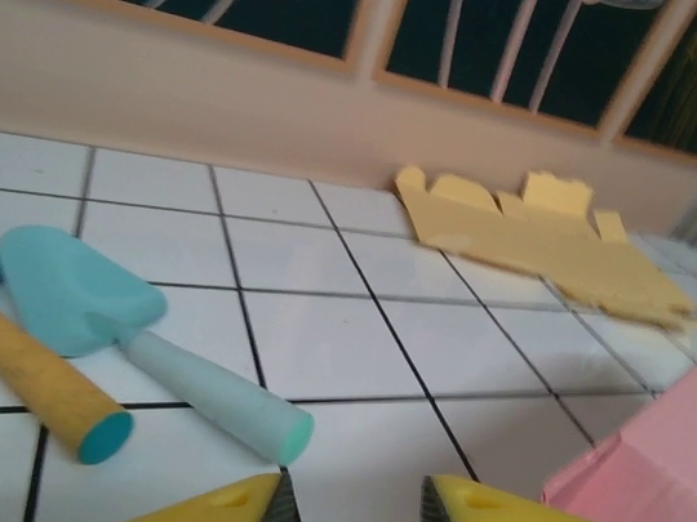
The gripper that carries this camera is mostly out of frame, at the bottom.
Compared with the fingertips, the teal trowel located at (81, 303) sits off to the side by 143 millimeters left.
Seen from the wrist camera, the pink paper box located at (675, 480) is offset from the fingertips by 96 millimeters right.
Only counting the approach direction, the teal trowel located at (81, 303) is forward of the fingertip plane by 170 millimeters.
The remaining forward travel before the fingers are even with the pink paper box located at (675, 480) is 45 millimeters.
